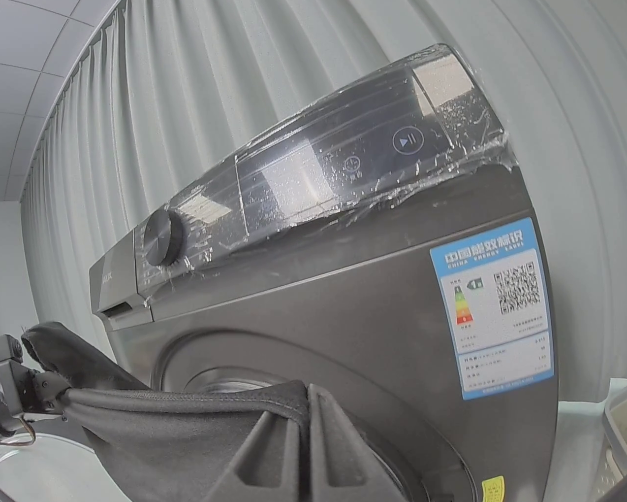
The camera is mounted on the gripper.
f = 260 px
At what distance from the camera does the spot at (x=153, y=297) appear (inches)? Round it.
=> 10 inches.
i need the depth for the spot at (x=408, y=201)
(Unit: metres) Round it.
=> 0.15 metres.
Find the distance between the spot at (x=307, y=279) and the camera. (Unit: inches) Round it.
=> 7 inches.
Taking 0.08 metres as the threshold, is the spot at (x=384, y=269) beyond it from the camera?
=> Yes.
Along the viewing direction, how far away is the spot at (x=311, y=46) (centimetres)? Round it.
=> 69 centimetres.
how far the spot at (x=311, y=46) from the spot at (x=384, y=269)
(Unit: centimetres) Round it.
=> 86 centimetres.
